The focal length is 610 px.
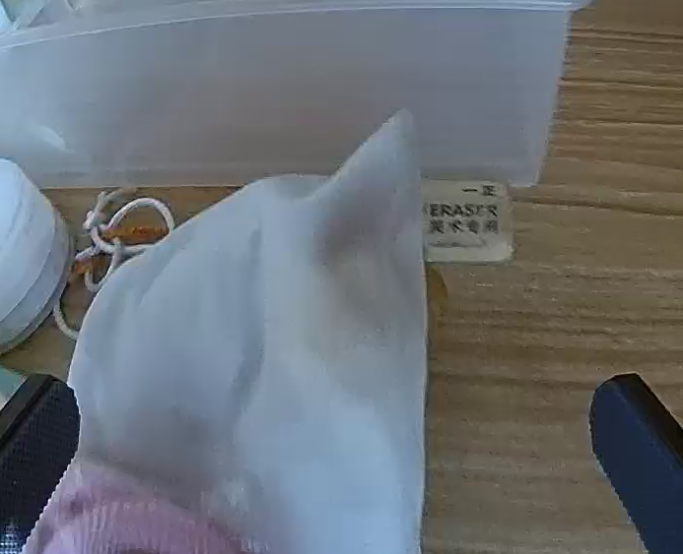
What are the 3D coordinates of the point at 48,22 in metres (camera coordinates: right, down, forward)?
(-0.159, -0.134, 0.280)

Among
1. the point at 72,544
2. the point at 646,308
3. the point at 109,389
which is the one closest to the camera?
the point at 72,544

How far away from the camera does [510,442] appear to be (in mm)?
143

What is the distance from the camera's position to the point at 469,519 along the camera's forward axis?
13.4cm

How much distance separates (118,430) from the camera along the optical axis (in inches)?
5.17

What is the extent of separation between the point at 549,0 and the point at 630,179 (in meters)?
0.08

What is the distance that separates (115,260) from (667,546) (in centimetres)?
17.3

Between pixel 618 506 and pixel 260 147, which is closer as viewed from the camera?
pixel 618 506

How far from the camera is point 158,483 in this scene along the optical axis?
125mm

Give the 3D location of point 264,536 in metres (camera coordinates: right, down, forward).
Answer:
(-0.015, 0.054, 0.116)

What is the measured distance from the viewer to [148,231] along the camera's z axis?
7.77 inches

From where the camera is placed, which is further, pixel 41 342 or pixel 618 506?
pixel 41 342

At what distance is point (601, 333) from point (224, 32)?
0.13 metres

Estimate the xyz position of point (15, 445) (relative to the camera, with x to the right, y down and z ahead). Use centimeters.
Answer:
(-5.0, 2.7, 8.3)

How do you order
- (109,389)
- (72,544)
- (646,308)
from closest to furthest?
(72,544), (109,389), (646,308)

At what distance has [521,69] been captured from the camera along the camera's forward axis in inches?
5.69

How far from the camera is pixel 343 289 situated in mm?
129

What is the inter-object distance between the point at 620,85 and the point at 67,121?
0.647ft

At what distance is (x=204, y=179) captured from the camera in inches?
7.95

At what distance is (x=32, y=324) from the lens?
17.9cm

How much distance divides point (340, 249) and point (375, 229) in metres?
0.01

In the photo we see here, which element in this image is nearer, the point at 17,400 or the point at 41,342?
the point at 17,400

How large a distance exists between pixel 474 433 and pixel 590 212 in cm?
7.8
